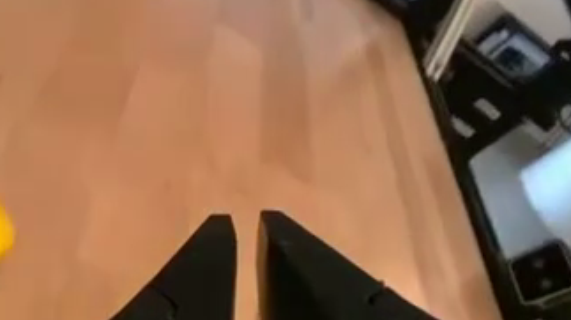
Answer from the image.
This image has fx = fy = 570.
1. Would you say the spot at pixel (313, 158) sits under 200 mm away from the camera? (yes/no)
no
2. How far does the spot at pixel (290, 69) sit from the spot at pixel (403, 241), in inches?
6.4 in
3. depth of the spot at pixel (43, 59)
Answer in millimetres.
292 mm
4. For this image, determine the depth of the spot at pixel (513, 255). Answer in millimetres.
502 mm
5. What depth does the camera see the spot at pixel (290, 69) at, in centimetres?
48.4 cm
